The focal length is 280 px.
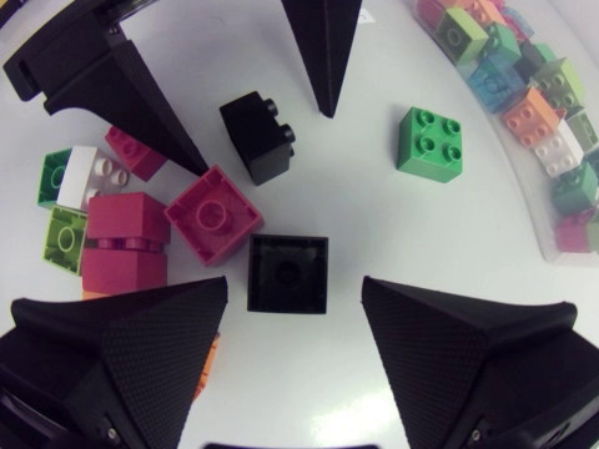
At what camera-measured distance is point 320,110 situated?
140 millimetres

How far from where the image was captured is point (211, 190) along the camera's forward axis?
124 mm

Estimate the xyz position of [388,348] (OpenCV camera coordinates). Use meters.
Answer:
(0.030, 0.043, 0.087)

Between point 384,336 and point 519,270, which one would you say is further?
point 519,270

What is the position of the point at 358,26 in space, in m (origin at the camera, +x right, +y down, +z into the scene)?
(0.043, -0.141, 0.164)

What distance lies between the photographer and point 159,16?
0.161 meters

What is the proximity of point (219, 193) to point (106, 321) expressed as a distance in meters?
0.087

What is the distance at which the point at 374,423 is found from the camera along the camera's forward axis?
4.81 inches

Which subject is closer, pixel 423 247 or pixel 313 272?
pixel 313 272

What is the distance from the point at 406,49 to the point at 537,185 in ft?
0.422

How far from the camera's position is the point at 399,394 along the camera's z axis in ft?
0.251

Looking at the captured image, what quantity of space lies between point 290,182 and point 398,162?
0.195ft

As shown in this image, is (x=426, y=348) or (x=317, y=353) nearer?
(x=426, y=348)

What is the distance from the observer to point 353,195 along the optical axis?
0.466 feet

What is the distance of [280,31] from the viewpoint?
16.0 centimetres

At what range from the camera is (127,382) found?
0.045m

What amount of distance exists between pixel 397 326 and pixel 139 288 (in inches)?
3.85

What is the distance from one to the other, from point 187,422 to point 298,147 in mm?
162

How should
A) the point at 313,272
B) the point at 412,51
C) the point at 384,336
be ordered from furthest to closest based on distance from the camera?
the point at 412,51 > the point at 313,272 > the point at 384,336

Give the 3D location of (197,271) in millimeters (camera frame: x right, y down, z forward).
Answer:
(-50, 23, 132)

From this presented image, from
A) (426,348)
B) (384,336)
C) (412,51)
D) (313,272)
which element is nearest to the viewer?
(426,348)

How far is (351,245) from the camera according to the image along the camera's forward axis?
0.138 m

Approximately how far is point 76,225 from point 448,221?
0.201m
